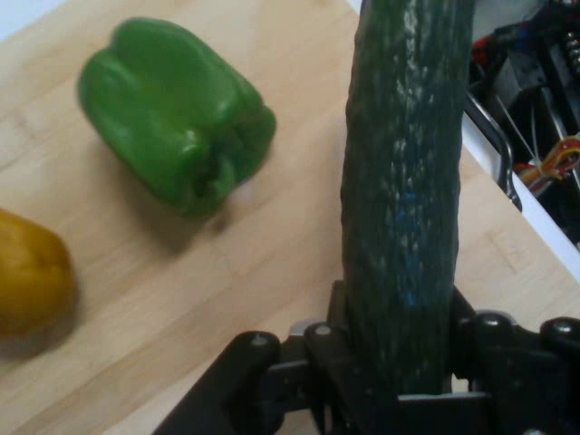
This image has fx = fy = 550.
**Find which of the point at column 53, row 87 and the point at column 220, row 341 lies farther from the camera.**
the point at column 53, row 87

**Please compute the straight-line distance between the point at column 126, row 306 and the cucumber at column 403, row 181.**
17.2 cm

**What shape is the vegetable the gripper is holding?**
Long and cylindrical

**From this vantage point, how far off is the point at column 256, row 314?**
26.0 cm

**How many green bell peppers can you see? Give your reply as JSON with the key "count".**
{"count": 1}

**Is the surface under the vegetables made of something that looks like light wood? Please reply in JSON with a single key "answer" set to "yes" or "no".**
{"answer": "yes"}

**What is the distance between the camera and the cucumber at column 403, row 181?**
14.2 cm

